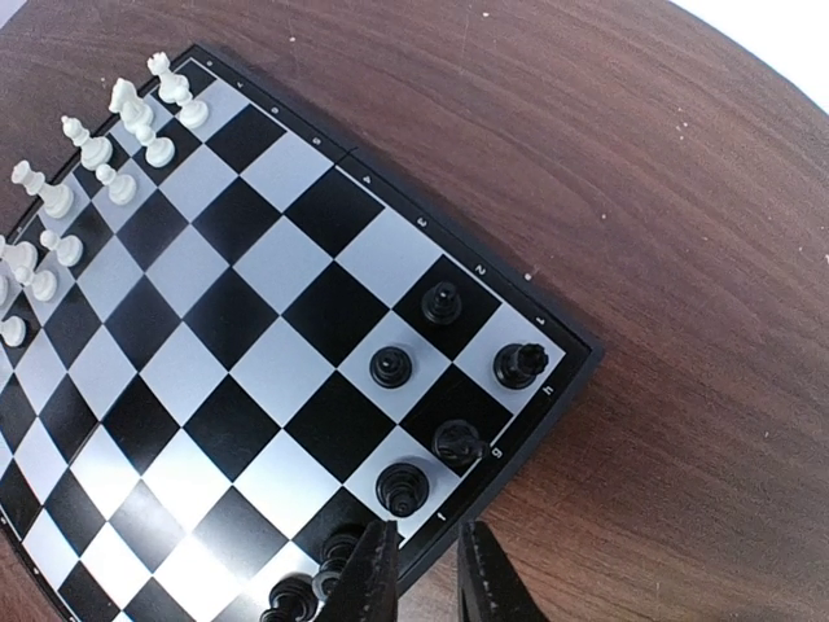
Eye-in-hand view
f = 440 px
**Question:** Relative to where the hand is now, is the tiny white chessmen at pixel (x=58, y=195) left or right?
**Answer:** left

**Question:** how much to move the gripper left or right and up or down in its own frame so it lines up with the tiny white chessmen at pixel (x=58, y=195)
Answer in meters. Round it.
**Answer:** left: 0.19 m / up: 0.07 m

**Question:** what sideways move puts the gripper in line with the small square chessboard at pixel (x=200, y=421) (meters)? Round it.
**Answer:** left: 0.09 m

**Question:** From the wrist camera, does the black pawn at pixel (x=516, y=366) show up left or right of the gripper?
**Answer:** right

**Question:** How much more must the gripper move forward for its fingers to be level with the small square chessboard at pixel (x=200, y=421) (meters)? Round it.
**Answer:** 0.06 m

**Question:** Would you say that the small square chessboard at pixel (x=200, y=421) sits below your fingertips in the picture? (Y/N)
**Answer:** N

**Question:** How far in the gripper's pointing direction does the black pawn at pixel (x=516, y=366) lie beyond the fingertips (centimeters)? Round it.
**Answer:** 7 cm

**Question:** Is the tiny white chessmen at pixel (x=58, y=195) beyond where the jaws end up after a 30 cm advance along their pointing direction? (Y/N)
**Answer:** N

